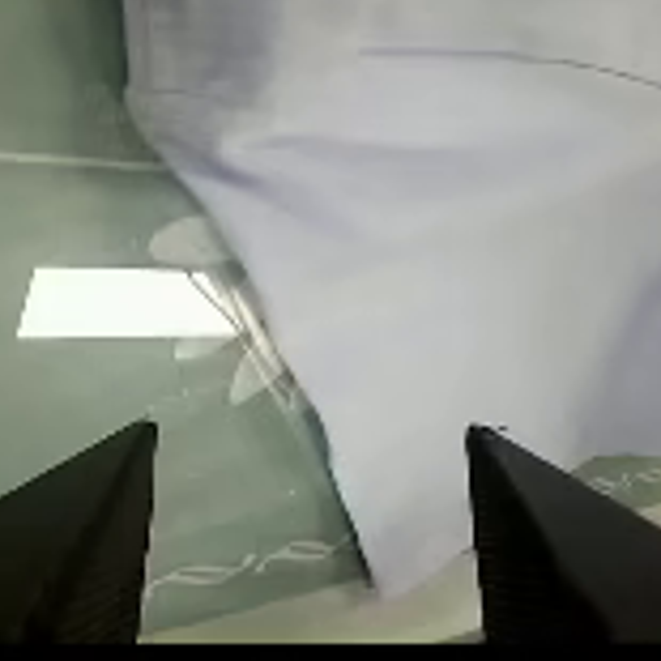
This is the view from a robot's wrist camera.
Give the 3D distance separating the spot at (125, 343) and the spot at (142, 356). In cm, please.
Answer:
Just about 0.6 cm.
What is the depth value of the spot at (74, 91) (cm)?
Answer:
It's roughly 17.7 cm from the lens.
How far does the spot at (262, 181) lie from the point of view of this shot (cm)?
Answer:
About 21.2 cm from the camera.
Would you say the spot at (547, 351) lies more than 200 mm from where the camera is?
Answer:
yes
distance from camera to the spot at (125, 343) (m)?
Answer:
That's 0.218 m.
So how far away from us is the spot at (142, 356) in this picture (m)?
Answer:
About 0.223 m from the camera.
